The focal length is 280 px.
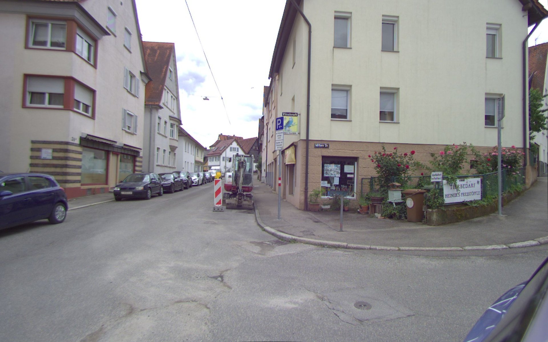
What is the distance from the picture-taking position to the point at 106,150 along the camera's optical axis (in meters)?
18.5

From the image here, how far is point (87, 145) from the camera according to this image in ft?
51.7

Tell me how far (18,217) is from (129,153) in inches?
609

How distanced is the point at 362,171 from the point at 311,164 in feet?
7.22

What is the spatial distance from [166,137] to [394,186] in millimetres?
27695

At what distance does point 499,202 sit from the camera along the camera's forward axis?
27.7ft

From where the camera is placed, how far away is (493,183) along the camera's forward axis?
8954 millimetres

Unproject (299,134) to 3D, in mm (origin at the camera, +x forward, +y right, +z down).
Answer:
(12238, 1247, -1380)

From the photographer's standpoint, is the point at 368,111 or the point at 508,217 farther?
the point at 368,111

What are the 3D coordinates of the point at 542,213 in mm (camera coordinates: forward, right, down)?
(7828, 7518, 1203)

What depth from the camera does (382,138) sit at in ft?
39.3

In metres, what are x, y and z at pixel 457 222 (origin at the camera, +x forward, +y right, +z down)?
(7.28, 4.80, 1.36)

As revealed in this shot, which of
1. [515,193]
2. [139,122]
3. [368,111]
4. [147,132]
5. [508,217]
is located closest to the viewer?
[508,217]

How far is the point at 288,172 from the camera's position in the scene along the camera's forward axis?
15.0 m

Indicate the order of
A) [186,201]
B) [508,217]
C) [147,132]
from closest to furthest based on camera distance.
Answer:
[508,217], [186,201], [147,132]

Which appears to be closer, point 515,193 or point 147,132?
point 515,193

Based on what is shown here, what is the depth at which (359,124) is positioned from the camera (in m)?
11.9

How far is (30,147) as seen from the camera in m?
14.1

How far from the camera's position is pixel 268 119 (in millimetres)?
34970

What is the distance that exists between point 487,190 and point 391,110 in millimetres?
5668

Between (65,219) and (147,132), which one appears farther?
(147,132)

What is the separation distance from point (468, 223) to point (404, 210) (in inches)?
73.8

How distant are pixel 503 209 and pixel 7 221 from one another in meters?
12.6
